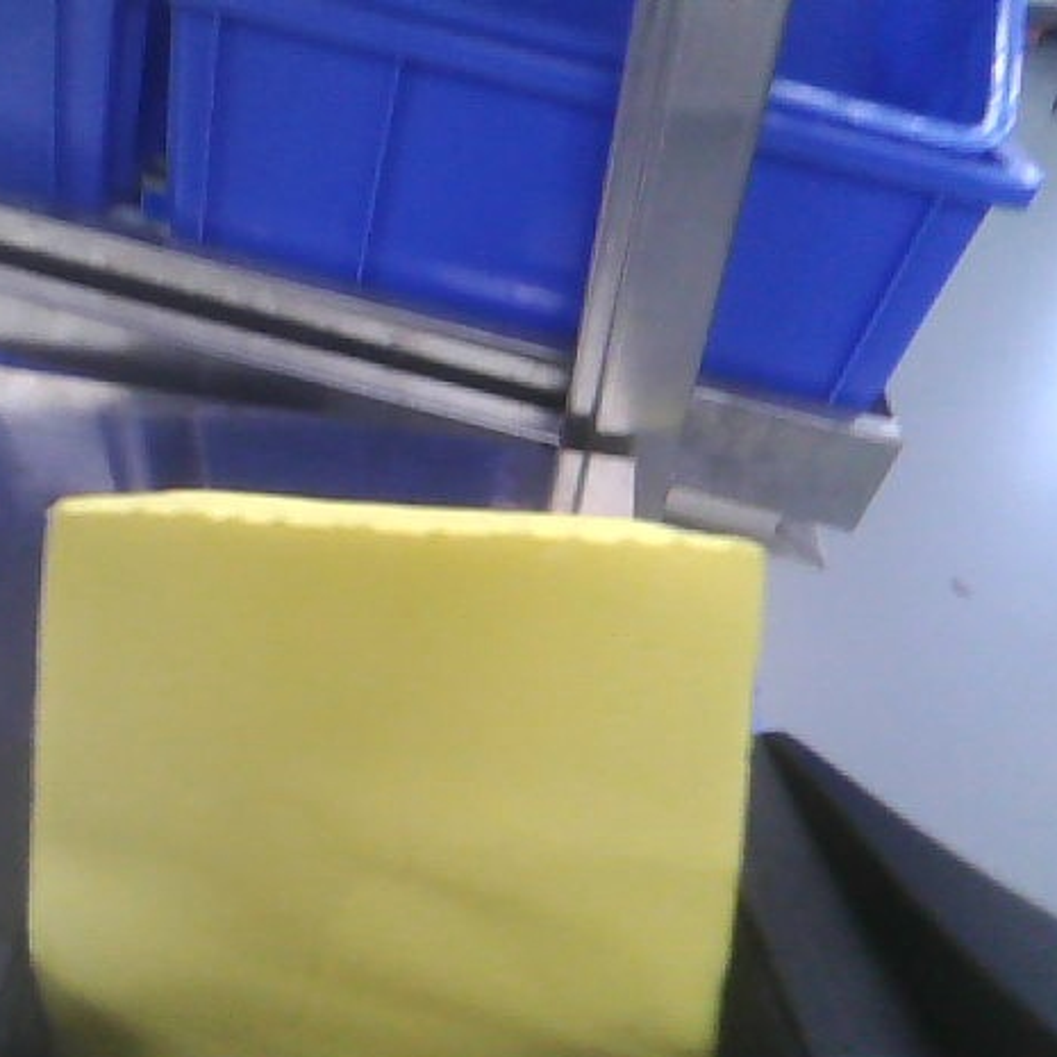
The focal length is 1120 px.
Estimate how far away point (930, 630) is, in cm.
160.1
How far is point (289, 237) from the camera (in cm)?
67.4
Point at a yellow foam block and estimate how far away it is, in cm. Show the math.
Pixel: (398, 785)
Opposite edges: (34, 786), (745, 819)
Span in the image = sqrt((745 - 34)^2 + (819 - 786)^2) = 712 px
Real span ≈ 5.4 cm
Depth = focal length * real span / span in the image = 1120 * 5.4 / 712 = 8.5 cm
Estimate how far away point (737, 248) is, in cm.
62.3
